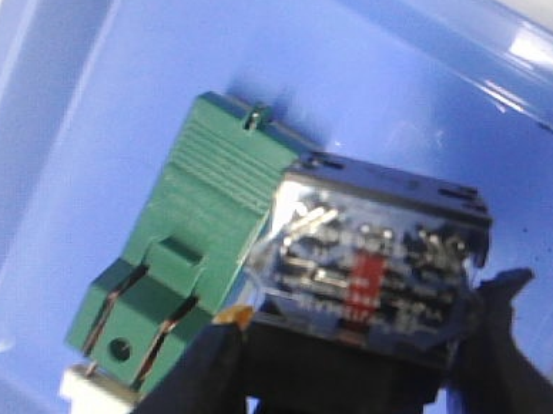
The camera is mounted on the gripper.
The button at pixel (361, 288) sits 116 mm from the camera.
In camera coordinates, the point at (522, 258) has a depth of 244 mm.
By my estimate, the point at (528, 391) is 91 mm from the camera.
Of the point at (449, 216) and the point at (148, 340), the shallower in depth is the point at (449, 216).
Relative to the camera, the point at (69, 273) sits at a depth of 311 mm.
The point at (34, 326) sits 323 mm from the camera.
The distance from the button at pixel (361, 288) to the point at (528, 391) is 34 mm.
Seen from the camera, the point at (277, 342) lies at a depth of 117 mm.
